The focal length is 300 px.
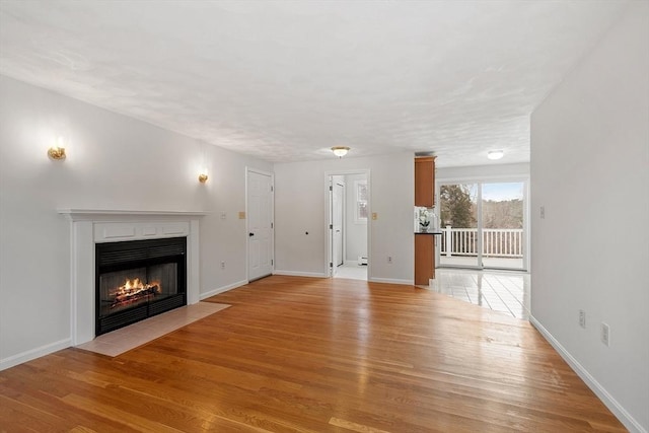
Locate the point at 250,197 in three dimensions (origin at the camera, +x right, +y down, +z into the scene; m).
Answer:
(-1.43, -0.38, 5.87)

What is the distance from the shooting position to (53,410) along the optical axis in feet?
6.60

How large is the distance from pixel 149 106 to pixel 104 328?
2456 millimetres

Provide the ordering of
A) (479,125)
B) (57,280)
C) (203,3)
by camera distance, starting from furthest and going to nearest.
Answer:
1. (479,125)
2. (57,280)
3. (203,3)

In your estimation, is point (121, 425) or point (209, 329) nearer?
point (121, 425)

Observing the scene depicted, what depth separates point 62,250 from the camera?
294 centimetres

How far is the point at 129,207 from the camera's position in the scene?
364 cm

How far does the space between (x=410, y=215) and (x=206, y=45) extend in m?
4.39

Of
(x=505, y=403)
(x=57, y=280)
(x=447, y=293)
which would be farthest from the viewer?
(x=447, y=293)

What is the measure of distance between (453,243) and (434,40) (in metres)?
6.51

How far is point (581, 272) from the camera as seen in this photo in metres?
2.32

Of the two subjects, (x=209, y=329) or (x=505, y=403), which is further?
(x=209, y=329)

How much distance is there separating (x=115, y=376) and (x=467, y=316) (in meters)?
3.74

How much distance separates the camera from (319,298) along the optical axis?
4684 millimetres

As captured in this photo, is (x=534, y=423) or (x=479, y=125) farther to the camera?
(x=479, y=125)

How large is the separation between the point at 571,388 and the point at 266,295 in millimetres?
3840

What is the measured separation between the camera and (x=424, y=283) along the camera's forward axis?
5551 mm

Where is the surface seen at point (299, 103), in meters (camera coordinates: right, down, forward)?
(-0.26, -1.19, 3.19)

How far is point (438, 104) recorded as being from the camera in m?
3.21

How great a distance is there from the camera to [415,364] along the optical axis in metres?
2.58

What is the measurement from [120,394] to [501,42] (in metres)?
3.65

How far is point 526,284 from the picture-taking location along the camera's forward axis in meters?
5.52

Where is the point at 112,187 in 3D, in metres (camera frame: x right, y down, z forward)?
(-2.43, -0.34, 3.45)
